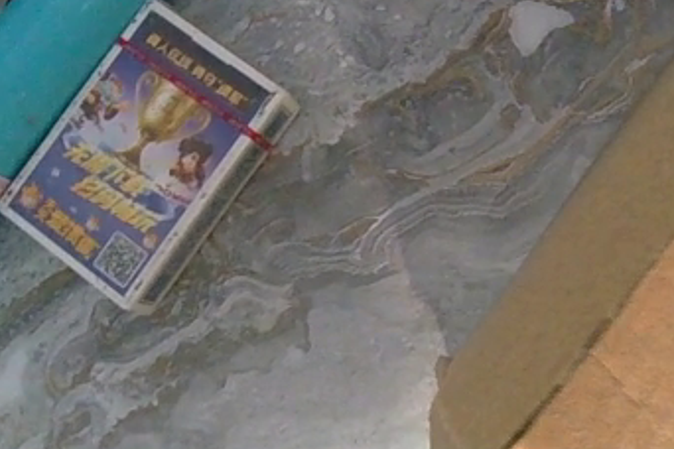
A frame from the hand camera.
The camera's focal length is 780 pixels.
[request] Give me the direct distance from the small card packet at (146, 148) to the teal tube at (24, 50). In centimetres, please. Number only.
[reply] 4.8
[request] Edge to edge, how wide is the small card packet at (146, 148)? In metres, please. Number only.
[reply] 0.087
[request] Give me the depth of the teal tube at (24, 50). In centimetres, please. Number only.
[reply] 24.5
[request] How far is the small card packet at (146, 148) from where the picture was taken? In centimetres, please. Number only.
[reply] 25.3
